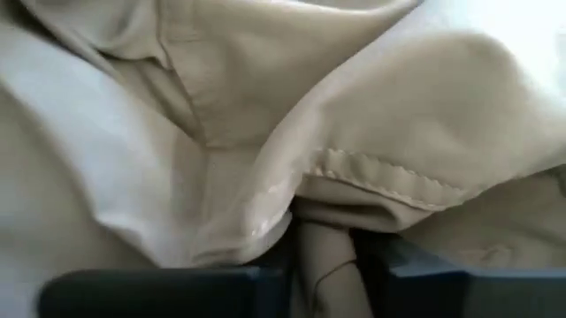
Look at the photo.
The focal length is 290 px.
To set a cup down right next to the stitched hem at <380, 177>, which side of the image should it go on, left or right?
right
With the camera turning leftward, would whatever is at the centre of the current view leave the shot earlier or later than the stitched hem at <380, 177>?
later
